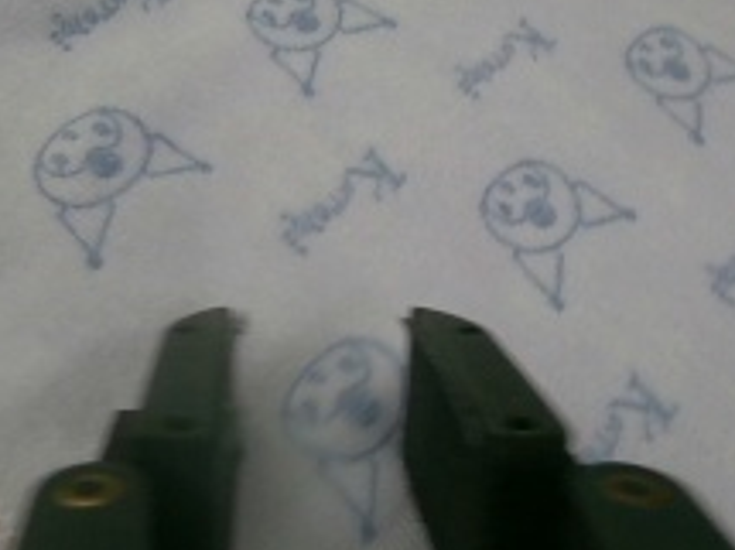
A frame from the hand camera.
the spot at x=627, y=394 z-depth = 13.5 centimetres
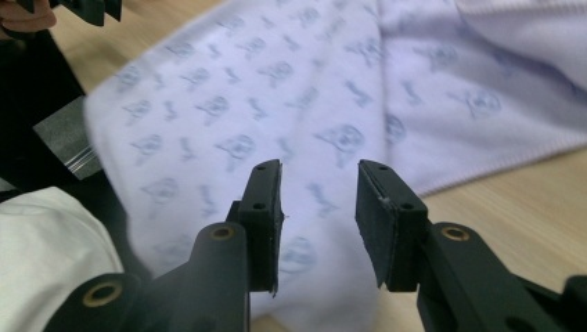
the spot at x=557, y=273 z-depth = 12.8 centimetres
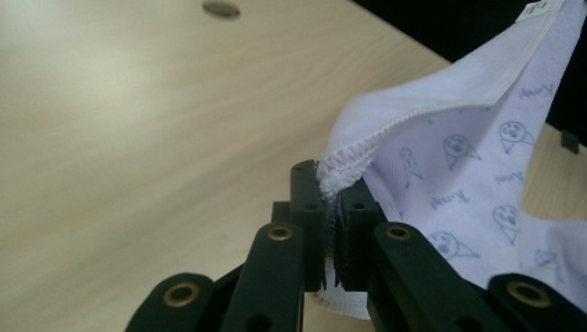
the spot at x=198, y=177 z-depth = 21.9 centimetres
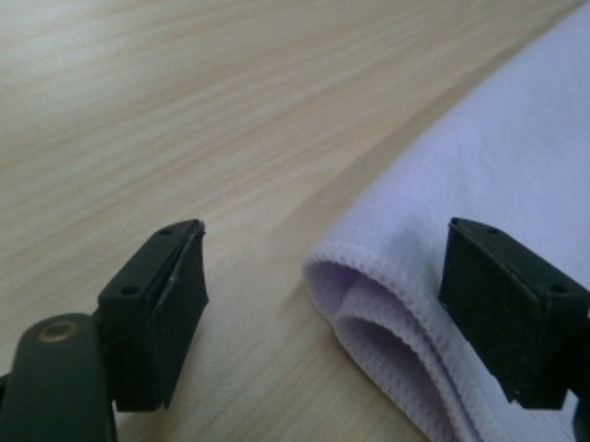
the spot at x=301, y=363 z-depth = 11.7 centimetres
